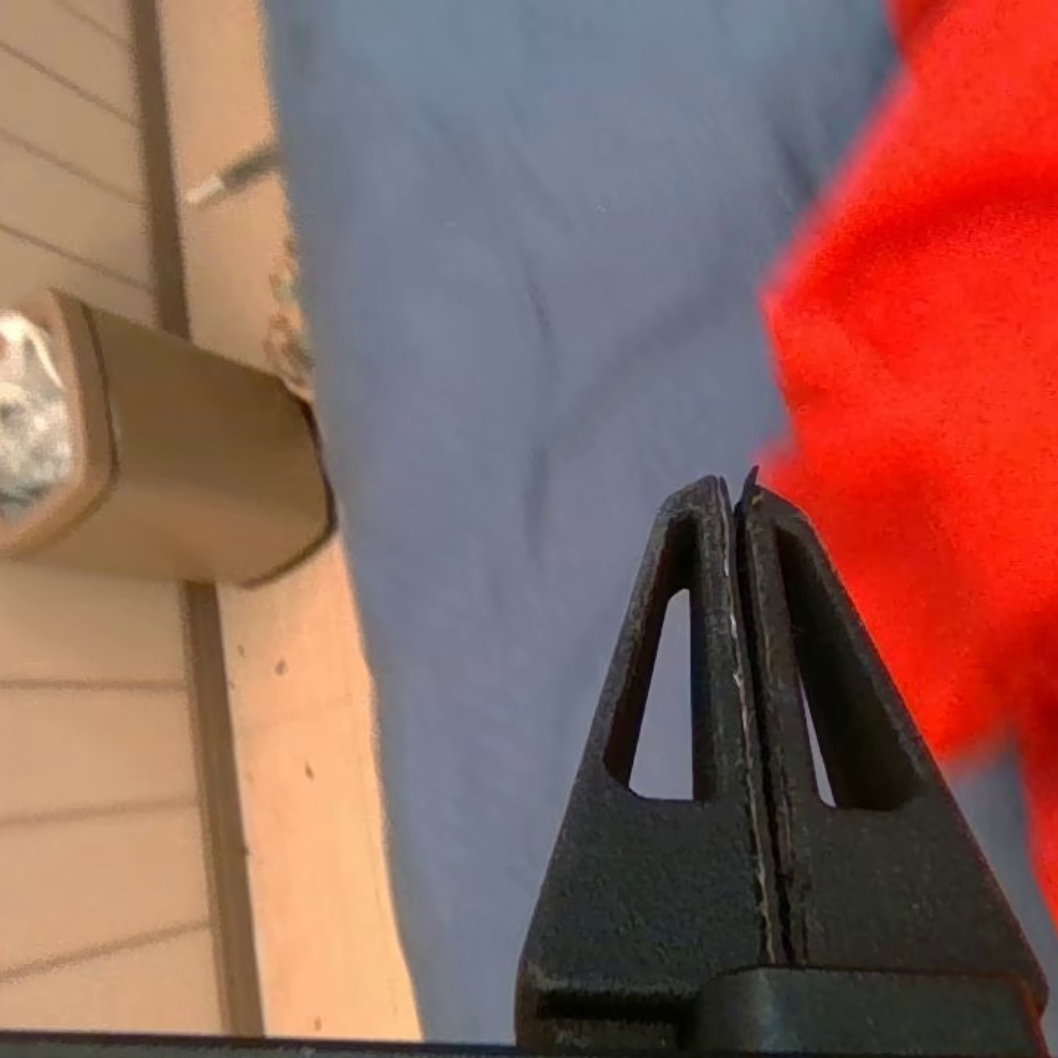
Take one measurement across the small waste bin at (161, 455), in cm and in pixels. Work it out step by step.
True size ≈ 25.6 cm
Endpoints: (125, 572), (195, 346)
Size in the image = √((195 - 125)² + (572 - 346)²) = 237 px
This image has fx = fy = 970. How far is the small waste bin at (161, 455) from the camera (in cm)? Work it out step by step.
Distance = focal length · true size / size in the image = 970 · 25.6 / 237 = 104.8 cm
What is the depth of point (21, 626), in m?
0.971
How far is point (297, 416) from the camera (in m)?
1.123
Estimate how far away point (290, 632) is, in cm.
117.0
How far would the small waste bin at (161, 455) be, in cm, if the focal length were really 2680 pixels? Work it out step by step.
Distance = focal length · true size / size in the image = 2680 · 25.6 / 237 = 289.5 cm
